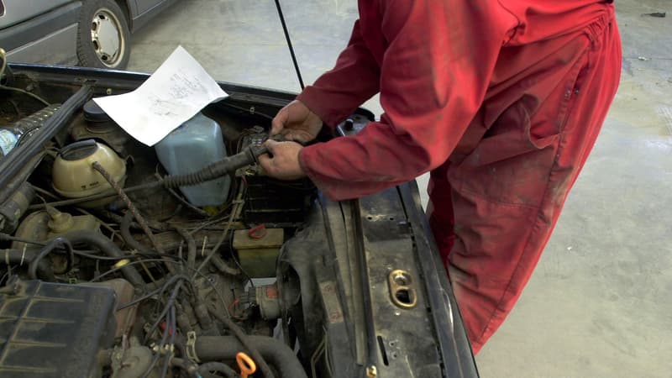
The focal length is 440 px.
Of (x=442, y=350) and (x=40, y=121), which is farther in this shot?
(x=40, y=121)

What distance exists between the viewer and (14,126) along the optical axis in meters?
1.19

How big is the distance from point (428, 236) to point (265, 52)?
10.2ft

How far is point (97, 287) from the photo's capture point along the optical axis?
75cm

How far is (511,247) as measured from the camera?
3.56 ft

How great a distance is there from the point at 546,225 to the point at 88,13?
2805 millimetres

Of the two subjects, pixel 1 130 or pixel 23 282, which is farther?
pixel 1 130

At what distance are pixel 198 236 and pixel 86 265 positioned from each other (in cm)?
28

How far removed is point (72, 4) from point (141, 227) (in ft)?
7.17

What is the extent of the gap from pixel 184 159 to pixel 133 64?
267 centimetres

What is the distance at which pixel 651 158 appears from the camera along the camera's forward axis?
260 cm

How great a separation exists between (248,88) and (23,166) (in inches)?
24.9

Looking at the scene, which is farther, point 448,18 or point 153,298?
point 153,298

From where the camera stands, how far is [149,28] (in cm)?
406

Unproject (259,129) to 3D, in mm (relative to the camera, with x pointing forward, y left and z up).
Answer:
(1302, 228, 175)

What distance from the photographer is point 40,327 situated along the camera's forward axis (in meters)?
0.69

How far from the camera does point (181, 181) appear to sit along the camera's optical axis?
1.06 metres

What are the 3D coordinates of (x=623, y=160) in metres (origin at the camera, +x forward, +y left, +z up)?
(2.59, -1.70, 0.17)

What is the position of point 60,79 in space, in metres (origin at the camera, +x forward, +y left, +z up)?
(1.42, 0.89, 0.35)

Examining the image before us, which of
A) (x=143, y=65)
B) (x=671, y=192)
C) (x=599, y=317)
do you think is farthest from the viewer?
(x=143, y=65)

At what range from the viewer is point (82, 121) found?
129 cm

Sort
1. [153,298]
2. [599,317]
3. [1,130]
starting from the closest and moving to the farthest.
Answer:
1. [153,298]
2. [1,130]
3. [599,317]

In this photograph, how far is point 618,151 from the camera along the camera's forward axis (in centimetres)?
265
